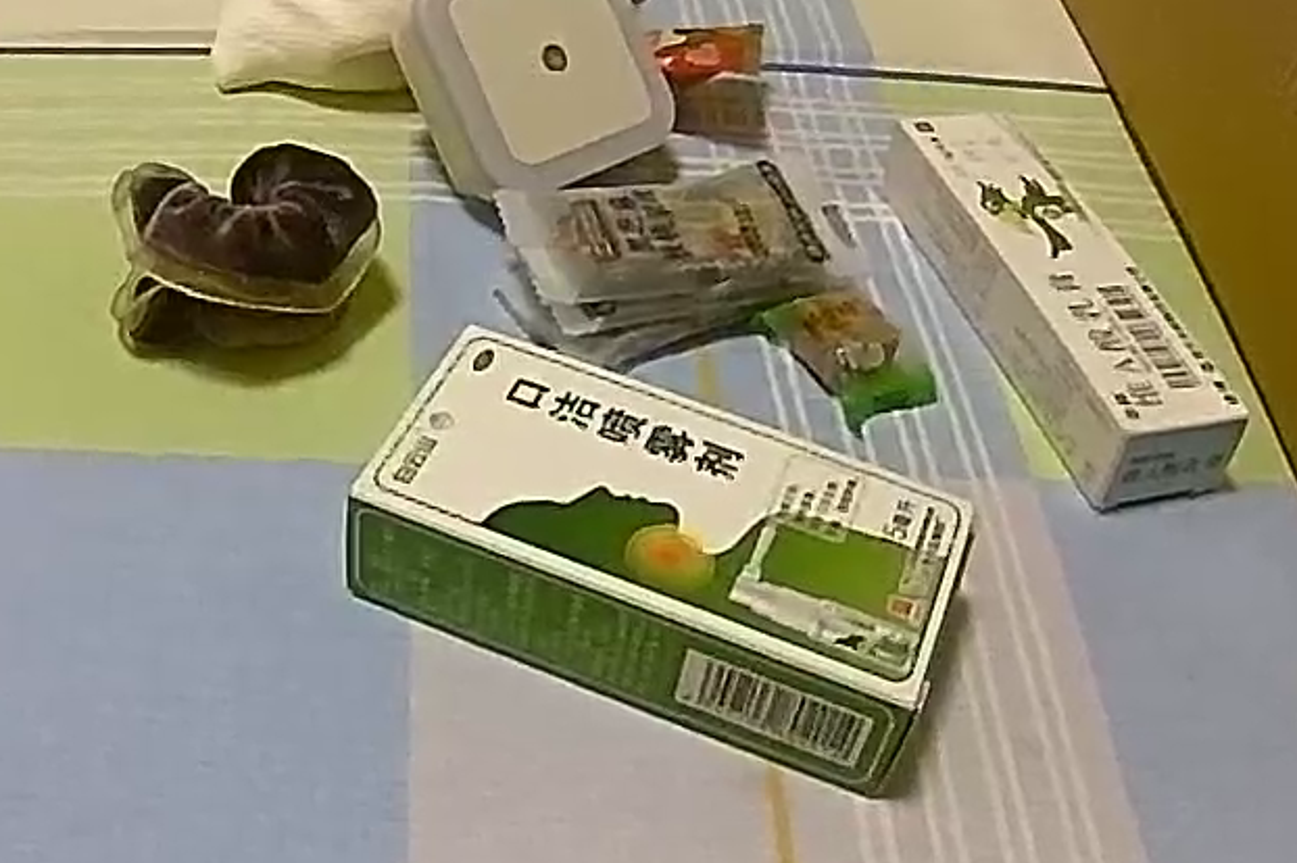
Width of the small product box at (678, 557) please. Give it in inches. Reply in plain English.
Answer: The width of the small product box at (678, 557) is 2.5 inches.
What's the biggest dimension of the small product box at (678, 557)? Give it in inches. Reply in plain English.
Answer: End to end, the small product box at (678, 557) spans about 4.5 inches.
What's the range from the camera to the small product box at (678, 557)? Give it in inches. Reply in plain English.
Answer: Measured from the camera, the small product box at (678, 557) is 11.6 inches away.
